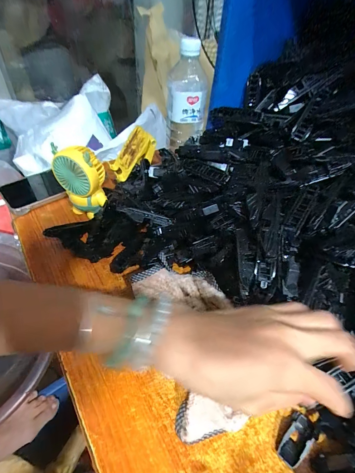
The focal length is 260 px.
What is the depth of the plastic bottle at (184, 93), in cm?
43.6
